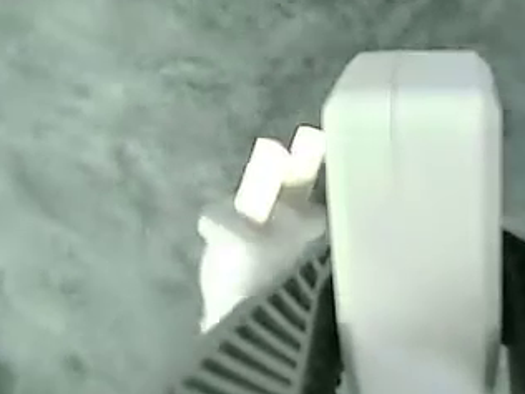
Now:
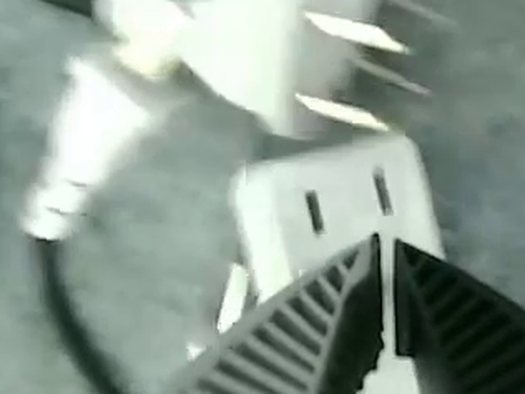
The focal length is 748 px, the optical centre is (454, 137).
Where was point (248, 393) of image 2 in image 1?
on the gripper
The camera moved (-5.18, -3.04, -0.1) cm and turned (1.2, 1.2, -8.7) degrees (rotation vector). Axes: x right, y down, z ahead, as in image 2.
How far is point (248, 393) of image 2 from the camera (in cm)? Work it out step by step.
In image 1: it moves with the camera, so can't triangulate
Depth: about 8.8 cm
